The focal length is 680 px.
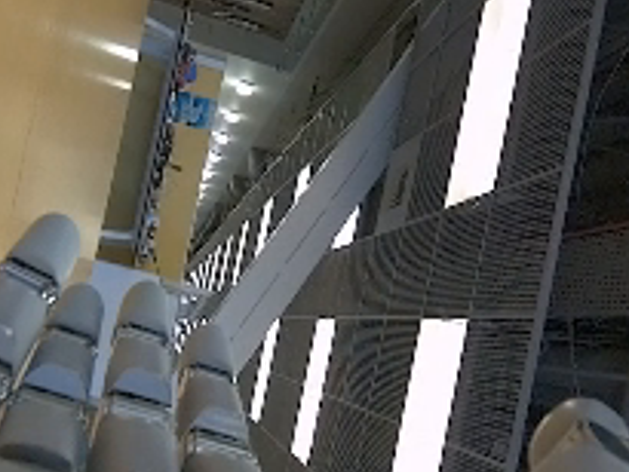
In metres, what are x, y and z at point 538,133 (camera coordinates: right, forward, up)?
(1.034, 3.380, 0.421)

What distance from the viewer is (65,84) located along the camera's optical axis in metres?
0.672

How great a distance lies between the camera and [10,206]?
54.3 cm

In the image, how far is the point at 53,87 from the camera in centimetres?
62.4

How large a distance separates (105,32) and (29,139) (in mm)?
317

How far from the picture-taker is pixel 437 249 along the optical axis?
4090 mm

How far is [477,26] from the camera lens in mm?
4426

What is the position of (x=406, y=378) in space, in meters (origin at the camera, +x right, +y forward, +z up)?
(0.548, 4.128, -0.820)

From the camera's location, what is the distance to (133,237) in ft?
15.799

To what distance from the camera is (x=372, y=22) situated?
6444 mm

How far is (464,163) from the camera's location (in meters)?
4.002

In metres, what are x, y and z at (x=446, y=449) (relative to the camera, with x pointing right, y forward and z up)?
(0.669, 3.456, -1.027)

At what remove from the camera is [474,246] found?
372.4 centimetres
